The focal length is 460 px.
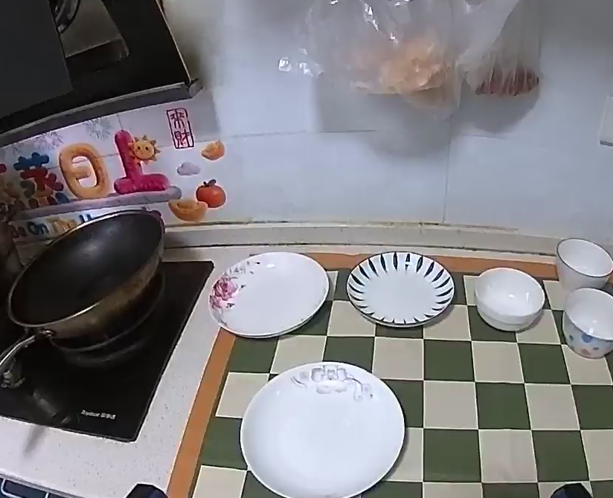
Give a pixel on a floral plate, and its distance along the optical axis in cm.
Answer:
(268, 293), 79.0 cm

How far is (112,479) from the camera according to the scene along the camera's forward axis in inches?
21.03

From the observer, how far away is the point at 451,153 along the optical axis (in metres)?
0.734

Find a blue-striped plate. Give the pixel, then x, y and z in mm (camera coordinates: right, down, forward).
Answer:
(401, 288), at (160, 65, 758)

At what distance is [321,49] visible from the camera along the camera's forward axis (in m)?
0.554

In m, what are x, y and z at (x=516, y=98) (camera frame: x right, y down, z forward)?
(0.320, -0.256, 0.646)

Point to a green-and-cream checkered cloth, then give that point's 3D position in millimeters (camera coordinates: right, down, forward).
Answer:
(504, 414), at (263, 213, 535)

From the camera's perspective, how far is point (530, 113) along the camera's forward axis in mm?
654

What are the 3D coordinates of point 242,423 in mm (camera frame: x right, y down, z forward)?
(-85, 218, 545)

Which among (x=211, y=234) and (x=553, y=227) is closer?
(x=553, y=227)

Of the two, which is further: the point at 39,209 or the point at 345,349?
the point at 39,209

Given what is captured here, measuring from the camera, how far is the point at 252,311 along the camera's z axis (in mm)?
758

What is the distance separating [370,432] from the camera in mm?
537

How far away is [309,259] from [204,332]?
0.219 m

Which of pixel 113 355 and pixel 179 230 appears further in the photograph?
pixel 179 230

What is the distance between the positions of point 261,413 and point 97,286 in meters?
0.435

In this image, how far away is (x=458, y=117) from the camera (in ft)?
2.266

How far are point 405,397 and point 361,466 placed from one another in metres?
0.123

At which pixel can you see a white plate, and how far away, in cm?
[323,432], 55.2 cm

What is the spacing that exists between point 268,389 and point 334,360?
0.115 metres

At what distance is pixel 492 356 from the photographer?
0.617 meters

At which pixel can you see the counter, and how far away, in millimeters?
(175, 369), 676 millimeters
